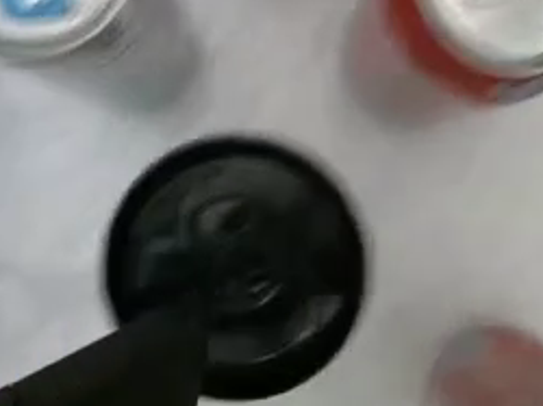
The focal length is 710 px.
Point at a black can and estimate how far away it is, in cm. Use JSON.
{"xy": [237, 268], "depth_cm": 15.6}
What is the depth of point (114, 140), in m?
0.29
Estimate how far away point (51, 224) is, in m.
0.29
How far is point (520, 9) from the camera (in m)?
0.19
